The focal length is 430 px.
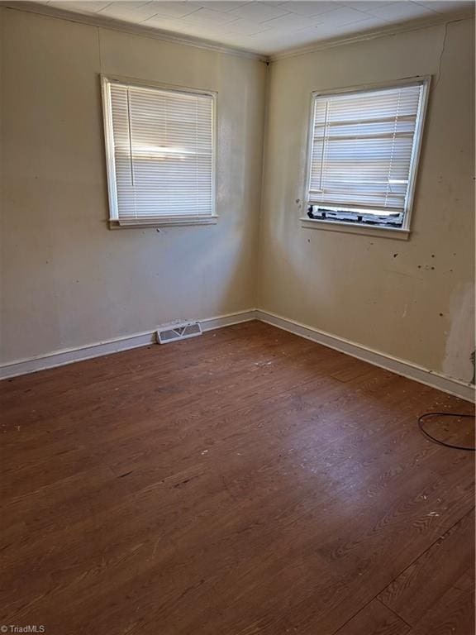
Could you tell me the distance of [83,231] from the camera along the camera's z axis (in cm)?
336

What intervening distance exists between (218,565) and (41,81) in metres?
3.12

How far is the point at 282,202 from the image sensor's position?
4.23 meters

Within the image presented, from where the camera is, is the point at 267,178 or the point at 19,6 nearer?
the point at 19,6

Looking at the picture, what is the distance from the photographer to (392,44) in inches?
122

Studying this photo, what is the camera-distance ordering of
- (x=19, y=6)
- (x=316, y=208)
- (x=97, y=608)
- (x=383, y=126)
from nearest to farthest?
(x=97, y=608), (x=19, y=6), (x=383, y=126), (x=316, y=208)

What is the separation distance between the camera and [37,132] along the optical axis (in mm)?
2986

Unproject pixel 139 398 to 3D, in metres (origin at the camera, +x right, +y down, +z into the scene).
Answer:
(-0.69, 0.57, 3.03)

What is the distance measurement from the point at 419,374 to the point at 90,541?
2.59 meters

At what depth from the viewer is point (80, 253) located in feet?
11.1

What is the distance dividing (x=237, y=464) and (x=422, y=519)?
0.95 meters

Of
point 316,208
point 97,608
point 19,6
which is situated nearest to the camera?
point 97,608

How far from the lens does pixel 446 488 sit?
2.24 metres

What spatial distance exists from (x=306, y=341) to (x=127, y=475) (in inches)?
92.1

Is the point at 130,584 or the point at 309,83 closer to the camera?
the point at 130,584

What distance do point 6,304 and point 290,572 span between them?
2594 mm

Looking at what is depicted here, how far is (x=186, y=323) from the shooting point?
165 inches

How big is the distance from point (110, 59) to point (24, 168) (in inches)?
40.3

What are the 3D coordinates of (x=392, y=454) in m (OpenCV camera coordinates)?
(0.89, 0.79, 2.50)

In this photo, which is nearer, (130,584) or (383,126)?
(130,584)

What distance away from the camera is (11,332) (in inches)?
126

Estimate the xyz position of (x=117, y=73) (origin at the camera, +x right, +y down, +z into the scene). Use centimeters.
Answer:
(-89, -181, 321)

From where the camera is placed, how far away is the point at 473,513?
2.07 meters
